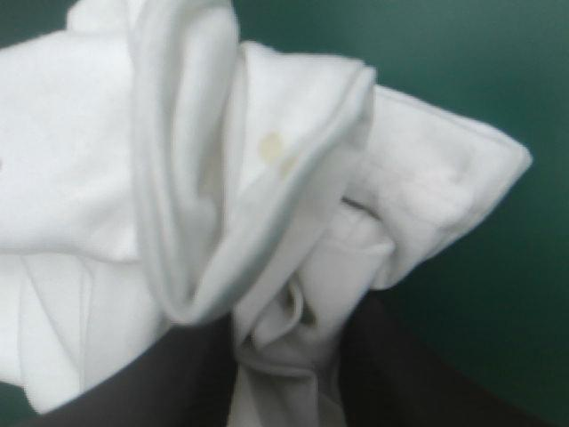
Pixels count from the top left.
The range from the camera to the spot at pixel (106, 141) is 9.1 centimetres.
From the viewpoint of this photo, the spot at pixel (42, 225) is 9.3 centimetres away.
From the viewpoint of this photo, the spot at pixel (326, 18) is 10.4 centimetres away.
Looking at the spot at pixel (502, 338) and the spot at pixel (48, 26), what sits nearer the lens is the spot at pixel (502, 338).
Going straight from the spot at pixel (48, 26) to the spot at pixel (51, 210) covers 8.0 centimetres.
The spot at pixel (51, 210) has a depth from the camera of 9.3 centimetres.
